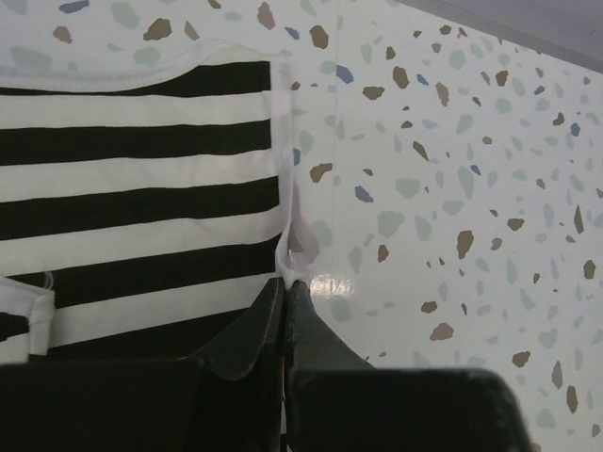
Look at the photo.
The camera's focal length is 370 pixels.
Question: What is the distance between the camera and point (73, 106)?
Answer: Around 20.3 cm.

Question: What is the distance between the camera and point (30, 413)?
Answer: Around 3.0 cm.

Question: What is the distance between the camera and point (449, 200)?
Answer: Around 28.4 cm.

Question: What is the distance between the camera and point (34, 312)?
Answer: Around 17.3 cm.

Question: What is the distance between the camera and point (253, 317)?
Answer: Around 10.3 cm.

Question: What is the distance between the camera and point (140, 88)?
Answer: Around 21.5 cm.

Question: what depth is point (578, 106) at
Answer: Roughly 36.0 cm from the viewpoint.

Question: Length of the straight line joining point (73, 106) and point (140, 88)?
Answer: Somewhere around 3.8 cm.

